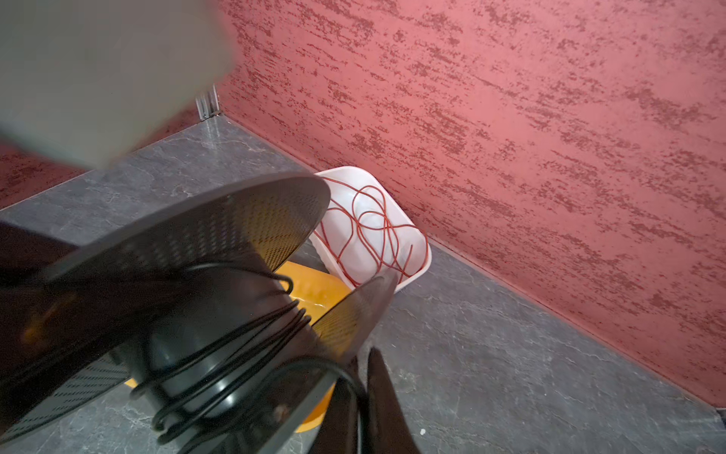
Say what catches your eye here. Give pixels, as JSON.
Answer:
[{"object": "cable", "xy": [235, 354]}]

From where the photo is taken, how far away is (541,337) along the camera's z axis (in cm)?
43.9

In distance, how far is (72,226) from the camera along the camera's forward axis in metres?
0.382

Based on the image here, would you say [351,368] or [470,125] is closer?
[351,368]

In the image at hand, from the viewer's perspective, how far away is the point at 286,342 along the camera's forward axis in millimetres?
133

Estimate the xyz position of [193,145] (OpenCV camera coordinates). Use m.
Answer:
(-0.350, -0.148, 0.542)

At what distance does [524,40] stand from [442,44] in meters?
0.095

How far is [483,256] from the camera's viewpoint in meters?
0.509

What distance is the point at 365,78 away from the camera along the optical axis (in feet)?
1.372

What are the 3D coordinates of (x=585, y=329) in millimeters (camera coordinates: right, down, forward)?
(413, 186, 465)

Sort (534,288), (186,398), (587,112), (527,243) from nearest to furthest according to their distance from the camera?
(186,398) < (587,112) < (527,243) < (534,288)

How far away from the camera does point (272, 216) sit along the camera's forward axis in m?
0.126

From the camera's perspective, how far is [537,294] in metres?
0.496

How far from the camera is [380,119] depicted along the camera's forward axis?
0.447m

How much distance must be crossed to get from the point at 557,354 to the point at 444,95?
1.429ft

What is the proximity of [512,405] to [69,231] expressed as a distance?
2.258 ft

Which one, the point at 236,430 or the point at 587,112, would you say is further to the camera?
the point at 587,112

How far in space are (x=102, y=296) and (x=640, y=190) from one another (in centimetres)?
50.4
